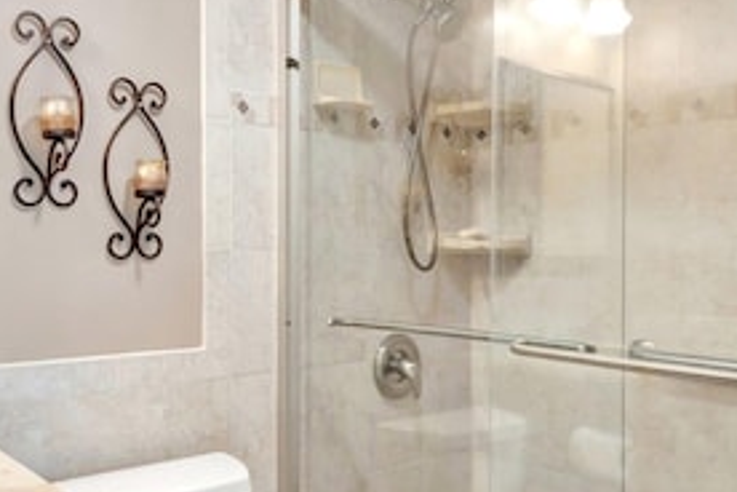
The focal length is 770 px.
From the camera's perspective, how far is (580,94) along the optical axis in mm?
1856

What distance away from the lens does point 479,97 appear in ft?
6.80

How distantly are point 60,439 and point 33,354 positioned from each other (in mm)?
190

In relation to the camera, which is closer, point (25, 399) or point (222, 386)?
point (25, 399)

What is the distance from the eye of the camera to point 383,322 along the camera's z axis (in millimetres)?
2156

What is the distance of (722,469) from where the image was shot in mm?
2083

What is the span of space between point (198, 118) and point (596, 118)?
2.93ft

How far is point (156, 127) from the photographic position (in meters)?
1.72

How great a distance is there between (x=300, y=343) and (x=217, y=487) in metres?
0.56

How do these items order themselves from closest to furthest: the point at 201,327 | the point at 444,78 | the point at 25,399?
the point at 25,399
the point at 201,327
the point at 444,78

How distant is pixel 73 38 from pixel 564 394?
1.33 metres

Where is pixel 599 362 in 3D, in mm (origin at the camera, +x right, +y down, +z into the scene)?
(469, 249, 1790)

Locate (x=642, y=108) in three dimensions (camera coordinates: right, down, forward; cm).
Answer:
(65, -34, 212)

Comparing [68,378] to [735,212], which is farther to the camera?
[735,212]

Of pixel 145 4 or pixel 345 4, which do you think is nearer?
pixel 145 4

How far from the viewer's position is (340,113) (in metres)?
2.10

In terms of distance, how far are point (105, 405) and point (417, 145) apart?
1.09 m

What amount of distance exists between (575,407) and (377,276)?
0.60 m

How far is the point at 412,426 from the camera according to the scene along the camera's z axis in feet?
7.27

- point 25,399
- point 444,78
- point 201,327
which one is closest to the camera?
point 25,399

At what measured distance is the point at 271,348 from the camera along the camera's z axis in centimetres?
199

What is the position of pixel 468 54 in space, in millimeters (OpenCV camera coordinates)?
(236, -491, 2095)

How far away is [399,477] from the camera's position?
219 cm
